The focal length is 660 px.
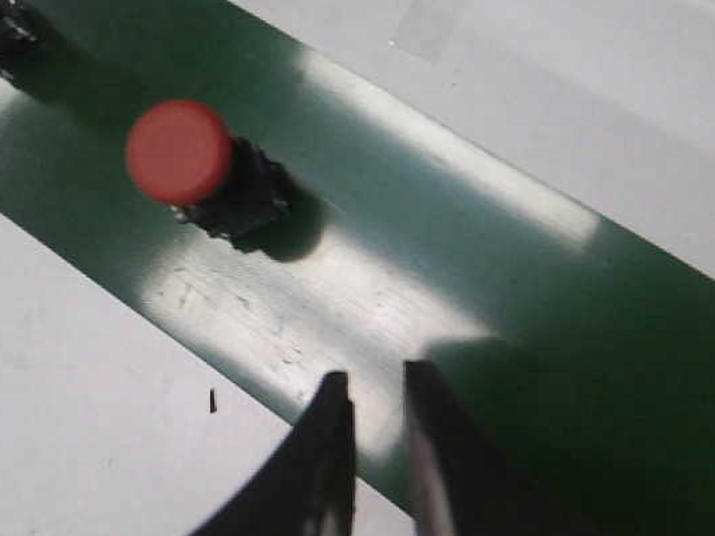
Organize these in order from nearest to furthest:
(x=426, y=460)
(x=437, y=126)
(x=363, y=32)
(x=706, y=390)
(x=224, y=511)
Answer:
(x=224, y=511), (x=426, y=460), (x=706, y=390), (x=437, y=126), (x=363, y=32)

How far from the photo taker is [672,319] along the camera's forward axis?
0.262 meters

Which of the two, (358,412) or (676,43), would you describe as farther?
(676,43)

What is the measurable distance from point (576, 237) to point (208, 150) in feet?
0.506

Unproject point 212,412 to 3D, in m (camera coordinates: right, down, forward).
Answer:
(-0.079, 0.078, 0.367)

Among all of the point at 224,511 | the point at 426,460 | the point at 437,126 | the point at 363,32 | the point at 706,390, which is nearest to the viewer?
the point at 224,511

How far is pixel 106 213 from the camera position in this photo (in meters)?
0.315

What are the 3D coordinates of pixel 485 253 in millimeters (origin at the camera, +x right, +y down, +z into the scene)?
(55, -6, 280)

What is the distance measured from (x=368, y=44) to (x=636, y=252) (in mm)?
196

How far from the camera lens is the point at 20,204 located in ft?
1.057

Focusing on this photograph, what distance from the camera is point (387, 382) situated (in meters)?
0.281

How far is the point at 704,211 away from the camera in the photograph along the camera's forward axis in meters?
0.333

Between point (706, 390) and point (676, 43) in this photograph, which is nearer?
point (706, 390)

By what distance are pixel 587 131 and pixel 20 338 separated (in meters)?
0.339

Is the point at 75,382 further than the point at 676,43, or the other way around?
the point at 75,382

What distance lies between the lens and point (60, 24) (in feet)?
1.101

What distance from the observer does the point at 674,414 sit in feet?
0.847

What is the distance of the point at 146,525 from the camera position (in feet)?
1.190

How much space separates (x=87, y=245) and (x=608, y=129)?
10.62 inches

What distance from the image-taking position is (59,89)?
0.330m

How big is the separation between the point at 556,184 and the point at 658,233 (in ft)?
0.185

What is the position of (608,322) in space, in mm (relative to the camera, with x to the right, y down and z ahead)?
(102, 22, 267)

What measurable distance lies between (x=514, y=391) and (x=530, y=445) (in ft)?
0.070
